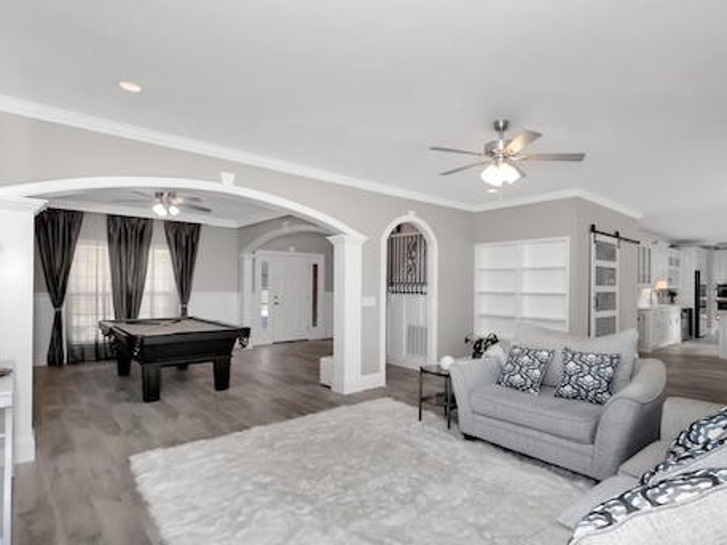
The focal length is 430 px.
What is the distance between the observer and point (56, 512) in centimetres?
272

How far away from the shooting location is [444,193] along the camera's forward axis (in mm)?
6046

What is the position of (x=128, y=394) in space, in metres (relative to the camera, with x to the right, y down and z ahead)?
(-2.76, 1.47, 5.44)

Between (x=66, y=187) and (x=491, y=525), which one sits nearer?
(x=491, y=525)

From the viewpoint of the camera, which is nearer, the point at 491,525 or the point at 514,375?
the point at 491,525

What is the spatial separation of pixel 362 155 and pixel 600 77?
2393 millimetres

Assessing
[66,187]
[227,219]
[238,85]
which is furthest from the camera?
[227,219]

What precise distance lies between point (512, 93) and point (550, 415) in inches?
89.6

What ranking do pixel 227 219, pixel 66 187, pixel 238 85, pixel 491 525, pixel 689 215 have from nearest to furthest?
pixel 491 525 → pixel 238 85 → pixel 66 187 → pixel 689 215 → pixel 227 219

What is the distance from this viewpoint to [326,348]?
30.1 ft

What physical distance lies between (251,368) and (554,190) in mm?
5245

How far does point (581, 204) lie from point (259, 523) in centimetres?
531

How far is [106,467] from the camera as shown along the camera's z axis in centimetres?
333

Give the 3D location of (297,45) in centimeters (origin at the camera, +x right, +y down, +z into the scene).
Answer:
(-36, -130, 256)

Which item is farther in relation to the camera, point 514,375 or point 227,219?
point 227,219

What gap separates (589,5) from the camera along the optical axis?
2000 millimetres

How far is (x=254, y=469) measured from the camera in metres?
3.15

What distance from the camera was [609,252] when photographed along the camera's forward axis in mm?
6191

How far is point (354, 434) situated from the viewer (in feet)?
12.4

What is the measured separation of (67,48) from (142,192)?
13.3 ft

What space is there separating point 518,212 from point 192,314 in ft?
21.6

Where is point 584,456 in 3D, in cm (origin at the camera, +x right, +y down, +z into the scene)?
(148, 123, 265)

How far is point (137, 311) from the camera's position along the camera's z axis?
8.31m
